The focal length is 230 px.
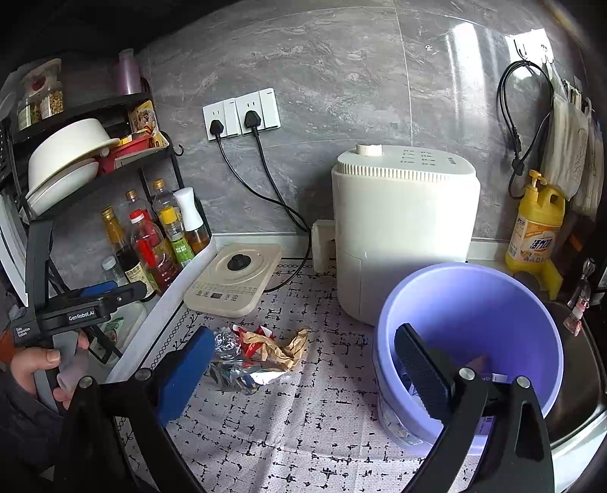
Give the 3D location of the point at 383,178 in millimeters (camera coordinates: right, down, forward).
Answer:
(83, -85, 223)

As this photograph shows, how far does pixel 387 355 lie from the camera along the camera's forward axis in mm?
150

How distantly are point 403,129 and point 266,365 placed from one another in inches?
18.66

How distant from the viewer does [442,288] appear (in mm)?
221

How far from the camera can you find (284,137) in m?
0.43

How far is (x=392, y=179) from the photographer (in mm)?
219

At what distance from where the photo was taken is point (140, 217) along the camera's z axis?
409 millimetres

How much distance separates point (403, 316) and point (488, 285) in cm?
11.1

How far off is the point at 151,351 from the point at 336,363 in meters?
0.35

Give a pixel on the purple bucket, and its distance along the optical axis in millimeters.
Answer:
(470, 341), 229 millimeters

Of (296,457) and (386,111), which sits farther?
(386,111)

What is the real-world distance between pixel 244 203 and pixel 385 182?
394 mm

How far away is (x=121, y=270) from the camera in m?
0.44

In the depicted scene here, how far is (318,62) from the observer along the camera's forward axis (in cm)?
31.8

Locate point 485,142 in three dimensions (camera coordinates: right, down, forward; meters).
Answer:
(0.367, -0.237, 0.317)

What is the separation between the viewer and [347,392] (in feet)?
0.91

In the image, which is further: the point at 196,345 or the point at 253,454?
the point at 253,454

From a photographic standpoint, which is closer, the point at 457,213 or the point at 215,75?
the point at 457,213
